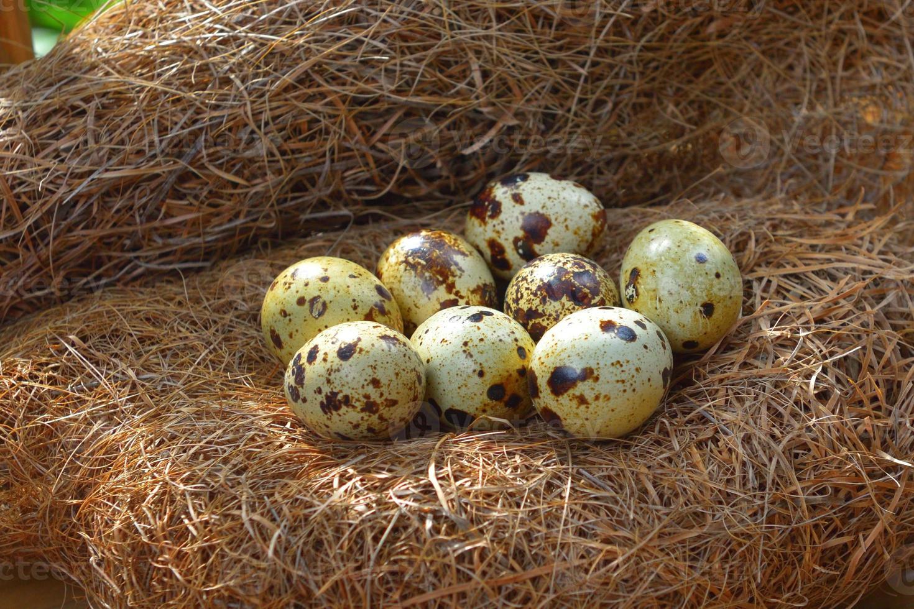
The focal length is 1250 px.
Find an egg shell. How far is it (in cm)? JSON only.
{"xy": [357, 381], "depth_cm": 25.7}
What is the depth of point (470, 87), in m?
0.315
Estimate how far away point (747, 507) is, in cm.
24.6
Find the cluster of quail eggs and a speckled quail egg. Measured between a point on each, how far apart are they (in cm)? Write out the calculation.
Cluster of quail eggs: at (513, 348), depth ≈ 27.1 cm
Speckled quail egg: at (532, 220), depth ≈ 30.0 cm
Offset across the image ≈ 3.0 cm
Depth offset = 30.0 - 27.1 = 2.9 cm
Straight-line distance = √(offset across the image² + depth offset²) = √(3.0² + 2.9²) = 4.2 cm
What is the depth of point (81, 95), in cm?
30.5
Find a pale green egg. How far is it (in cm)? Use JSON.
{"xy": [683, 283], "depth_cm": 27.5}
